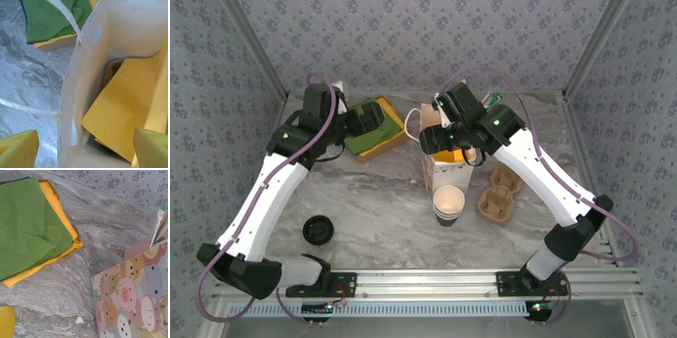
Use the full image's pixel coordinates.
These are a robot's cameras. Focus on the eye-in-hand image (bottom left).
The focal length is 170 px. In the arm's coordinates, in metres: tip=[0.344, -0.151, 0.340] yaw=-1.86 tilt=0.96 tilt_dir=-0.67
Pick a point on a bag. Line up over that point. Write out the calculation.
Bag: at (143, 307)
Where the gripper would land: (28, 322)
Gap right in the image ≈ 0.145 m
Gap up in the image ≈ 0.019 m
Image right, in the arm's axes = (cos(yaw), sin(yaw)) = (cos(-1.86), sin(-1.86)) = (-0.285, -0.958)
Image up, in the arm's axes = (-sin(yaw), cos(yaw)) = (0.958, -0.285)
Move = gap right × image right + gap up × image up = 0.145 × (-0.285, -0.958) + 0.019 × (0.958, -0.285) = (-0.023, -0.144) m
Target = tip + move = (0.344, -0.151) + (-0.023, -0.144) = (0.321, -0.295) m
Length of the move = √((-0.023)² + (-0.144)²) = 0.146 m
Lined up already (within 0.02 m)? 0.146 ≥ 0.02, so no
